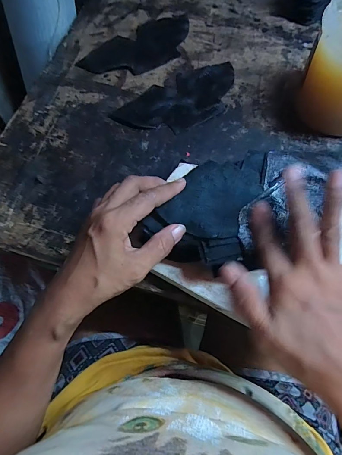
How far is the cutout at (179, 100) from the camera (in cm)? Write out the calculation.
Edges: (113, 120), (231, 63)
Physical size ≈ 18.3 cm
Size in pixels = √((231 - 113)² + (120 - 63)²) = 131 px
Focal length ≈ 300 px
Depth = focal length · physical size / size in pixels = 300 · 18.3 / 131 = 41.9 cm
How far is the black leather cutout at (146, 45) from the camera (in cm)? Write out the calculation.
Edges: (79, 67), (187, 17)
Physical size ≈ 18.7 cm
Size in pixels = √((187 - 79)² + (67 - 17)²) = 119 px
Depth = focal length · physical size / size in pixels = 300 · 18.7 / 119 = 47.1 cm
